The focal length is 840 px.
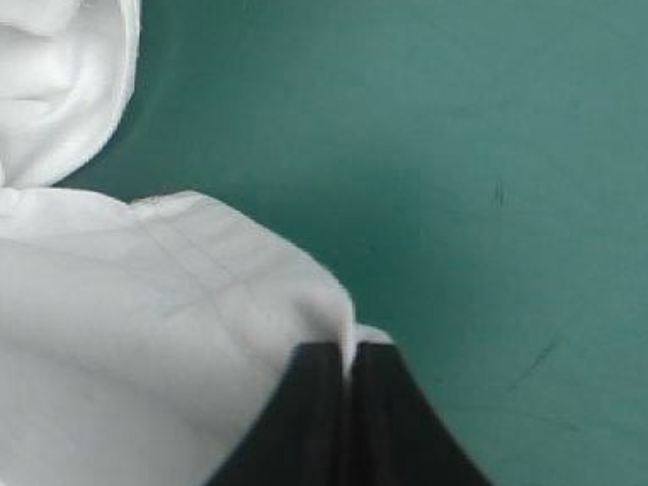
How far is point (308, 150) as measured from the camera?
27.5 cm

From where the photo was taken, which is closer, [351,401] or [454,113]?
[351,401]

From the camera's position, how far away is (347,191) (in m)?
0.276

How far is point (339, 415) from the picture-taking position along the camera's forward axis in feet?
0.331

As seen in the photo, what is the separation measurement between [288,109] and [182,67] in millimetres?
38

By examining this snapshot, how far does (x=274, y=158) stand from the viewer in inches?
10.88

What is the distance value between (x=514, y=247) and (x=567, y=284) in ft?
0.068

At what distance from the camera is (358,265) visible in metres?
0.277

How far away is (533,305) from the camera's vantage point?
0.275 meters

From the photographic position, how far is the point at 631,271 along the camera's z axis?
0.272 m

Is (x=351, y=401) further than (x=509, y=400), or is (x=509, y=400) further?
(x=509, y=400)

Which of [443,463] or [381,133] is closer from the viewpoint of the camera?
[443,463]

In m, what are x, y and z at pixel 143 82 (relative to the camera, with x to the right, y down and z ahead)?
(-0.060, -0.054, 0.278)

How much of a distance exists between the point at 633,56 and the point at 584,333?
0.091m

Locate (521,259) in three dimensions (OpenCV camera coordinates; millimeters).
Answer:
(64, 5, 274)

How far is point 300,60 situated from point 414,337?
9.9cm

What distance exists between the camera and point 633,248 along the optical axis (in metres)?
0.272

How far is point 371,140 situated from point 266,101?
0.037m

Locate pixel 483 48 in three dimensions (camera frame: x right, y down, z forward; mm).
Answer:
(52, -64, 270)

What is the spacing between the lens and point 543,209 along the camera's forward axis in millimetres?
272

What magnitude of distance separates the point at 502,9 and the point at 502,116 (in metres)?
0.035
